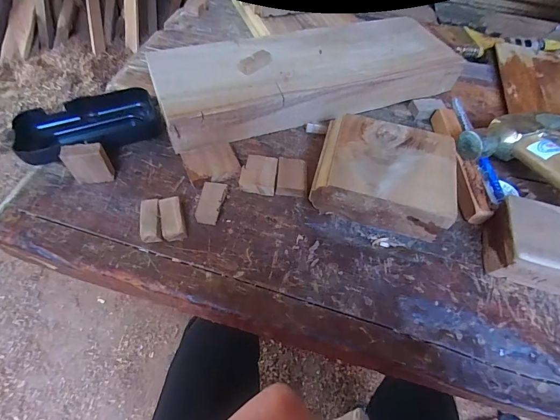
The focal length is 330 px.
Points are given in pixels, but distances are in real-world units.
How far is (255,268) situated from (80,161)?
0.154 metres

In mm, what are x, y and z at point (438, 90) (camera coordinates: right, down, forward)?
(179, -135, 378)

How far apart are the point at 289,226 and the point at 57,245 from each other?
170 millimetres

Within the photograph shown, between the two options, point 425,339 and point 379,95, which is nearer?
point 425,339

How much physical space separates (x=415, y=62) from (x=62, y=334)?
1203mm

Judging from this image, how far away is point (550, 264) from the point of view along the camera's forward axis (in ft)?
0.735

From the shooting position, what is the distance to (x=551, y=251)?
231 millimetres

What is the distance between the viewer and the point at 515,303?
244mm

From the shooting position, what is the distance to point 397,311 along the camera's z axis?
23.4cm

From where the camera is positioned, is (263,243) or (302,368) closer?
(263,243)

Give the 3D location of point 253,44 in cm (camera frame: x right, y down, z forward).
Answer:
(-2.7, -17.1, 34.5)

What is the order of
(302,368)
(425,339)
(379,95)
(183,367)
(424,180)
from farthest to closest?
(302,368), (183,367), (379,95), (424,180), (425,339)

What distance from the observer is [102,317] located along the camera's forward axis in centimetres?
107.8

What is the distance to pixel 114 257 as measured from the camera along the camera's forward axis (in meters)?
0.238

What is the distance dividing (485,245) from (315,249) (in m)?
0.138

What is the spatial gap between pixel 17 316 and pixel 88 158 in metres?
1.118

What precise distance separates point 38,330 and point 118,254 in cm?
107.8

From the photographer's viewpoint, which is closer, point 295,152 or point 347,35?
point 295,152

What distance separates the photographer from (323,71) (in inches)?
12.67

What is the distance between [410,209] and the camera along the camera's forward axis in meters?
0.242

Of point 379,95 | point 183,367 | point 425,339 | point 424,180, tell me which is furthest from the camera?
point 183,367

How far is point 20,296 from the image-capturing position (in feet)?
3.561

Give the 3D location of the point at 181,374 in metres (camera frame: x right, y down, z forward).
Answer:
(-0.164, 0.276, 0.558)
